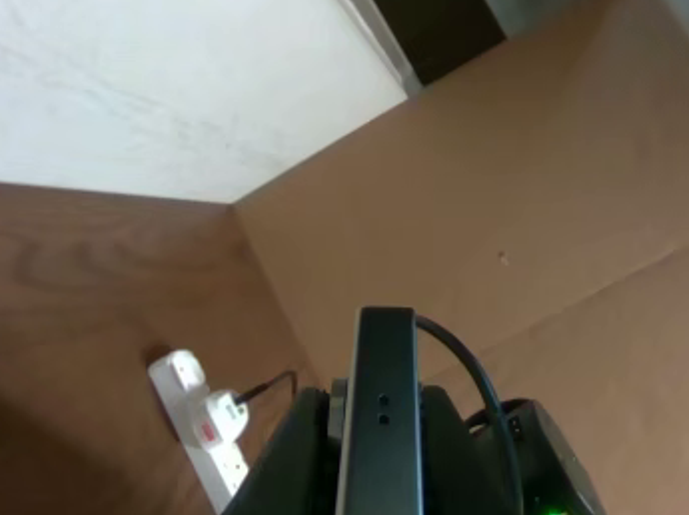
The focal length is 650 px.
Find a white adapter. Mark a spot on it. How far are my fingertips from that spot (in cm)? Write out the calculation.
Where the fingertips would meet: at (368, 423), depth ~ 9.5 cm
White adapter: at (206, 414), depth ~ 63.2 cm
Forward = object depth - fingertip depth = 63.2 - 9.5 = 53.7 cm
Right of the fingertips ~ -16.3 cm
Down from the fingertips ~ 18.1 cm
Distance = sqrt(forward**2 + right**2 + down**2) = sqrt(53.7**2 + (-16.3)**2 + 18.1**2) = 59.0 cm
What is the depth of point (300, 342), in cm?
108.0
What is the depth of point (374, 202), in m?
1.06
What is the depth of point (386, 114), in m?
1.06
